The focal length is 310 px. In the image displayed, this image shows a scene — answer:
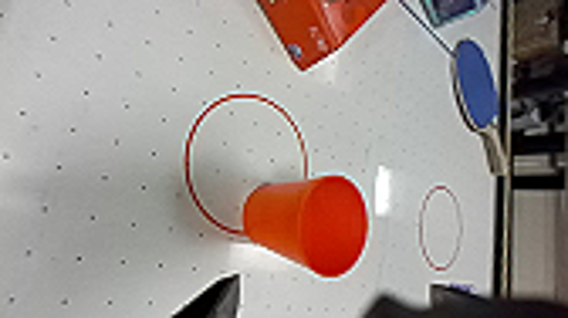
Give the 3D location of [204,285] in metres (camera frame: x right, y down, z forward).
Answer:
(-0.063, 0.100, 0.243)

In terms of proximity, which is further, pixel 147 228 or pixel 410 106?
pixel 410 106

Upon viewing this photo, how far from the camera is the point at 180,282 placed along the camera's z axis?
9.14 inches

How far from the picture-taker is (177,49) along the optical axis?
240mm

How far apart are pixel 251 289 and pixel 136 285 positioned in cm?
9.5

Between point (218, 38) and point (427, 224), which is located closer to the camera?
point (218, 38)

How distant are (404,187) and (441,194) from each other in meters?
0.10

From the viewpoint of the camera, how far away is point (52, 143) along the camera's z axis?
19.0 centimetres

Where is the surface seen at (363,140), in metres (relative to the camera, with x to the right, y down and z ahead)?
(0.096, -0.023, 0.369)

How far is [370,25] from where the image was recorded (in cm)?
39.3

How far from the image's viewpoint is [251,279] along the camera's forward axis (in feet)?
0.88

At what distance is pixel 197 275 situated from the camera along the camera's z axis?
0.24 meters

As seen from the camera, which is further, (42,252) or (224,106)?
(224,106)

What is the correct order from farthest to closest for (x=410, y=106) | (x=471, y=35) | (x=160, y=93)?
(x=471, y=35)
(x=410, y=106)
(x=160, y=93)

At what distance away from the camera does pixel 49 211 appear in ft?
0.61

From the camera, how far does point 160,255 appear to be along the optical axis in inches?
8.85

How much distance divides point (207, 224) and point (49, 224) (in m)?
0.10

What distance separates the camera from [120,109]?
0.700 feet

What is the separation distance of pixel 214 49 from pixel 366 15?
0.15 meters

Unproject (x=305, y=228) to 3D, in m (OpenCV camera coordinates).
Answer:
(0.020, 0.062, 0.274)

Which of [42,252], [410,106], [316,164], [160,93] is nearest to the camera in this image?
[42,252]

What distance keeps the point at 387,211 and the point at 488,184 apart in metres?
0.32

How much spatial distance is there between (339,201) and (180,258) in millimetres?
131
